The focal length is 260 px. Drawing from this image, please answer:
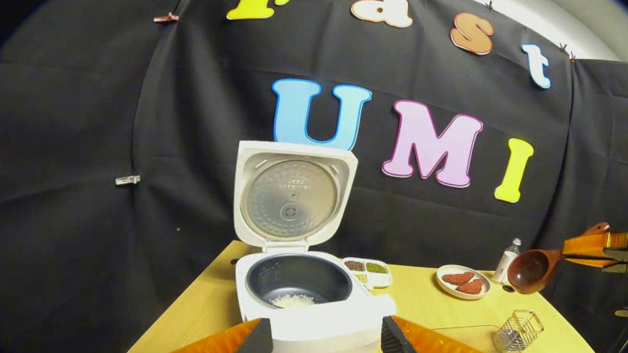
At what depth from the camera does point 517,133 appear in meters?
0.773

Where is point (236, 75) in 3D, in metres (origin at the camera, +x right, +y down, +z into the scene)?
(-0.267, -0.406, 0.803)

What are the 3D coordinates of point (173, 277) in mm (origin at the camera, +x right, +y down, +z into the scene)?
(-596, 459, 874)

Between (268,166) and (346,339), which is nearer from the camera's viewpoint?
(346,339)

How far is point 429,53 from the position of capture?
0.763 m

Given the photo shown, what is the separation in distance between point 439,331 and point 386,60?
941mm

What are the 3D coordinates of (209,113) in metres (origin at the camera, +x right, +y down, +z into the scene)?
(-0.362, -0.257, 0.821)

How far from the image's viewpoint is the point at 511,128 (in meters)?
0.772

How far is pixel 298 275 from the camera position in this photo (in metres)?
0.520

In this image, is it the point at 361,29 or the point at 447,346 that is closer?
the point at 447,346

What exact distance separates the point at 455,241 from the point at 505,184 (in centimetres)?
33.3

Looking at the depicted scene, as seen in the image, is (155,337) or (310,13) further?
(310,13)

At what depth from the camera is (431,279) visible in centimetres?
72.2

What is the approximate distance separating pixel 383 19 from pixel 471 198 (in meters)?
0.826

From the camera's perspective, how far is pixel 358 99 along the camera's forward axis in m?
0.808

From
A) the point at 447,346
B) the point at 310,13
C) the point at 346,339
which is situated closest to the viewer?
the point at 447,346

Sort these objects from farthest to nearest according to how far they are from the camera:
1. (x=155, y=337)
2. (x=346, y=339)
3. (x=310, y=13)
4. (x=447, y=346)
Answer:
(x=310, y=13) → (x=155, y=337) → (x=346, y=339) → (x=447, y=346)

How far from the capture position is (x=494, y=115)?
772 millimetres

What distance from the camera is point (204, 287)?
0.544 meters

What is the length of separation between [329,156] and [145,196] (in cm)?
74.1

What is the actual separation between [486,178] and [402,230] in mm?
404

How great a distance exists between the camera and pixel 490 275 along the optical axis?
0.751 metres

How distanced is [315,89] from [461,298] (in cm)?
88.9
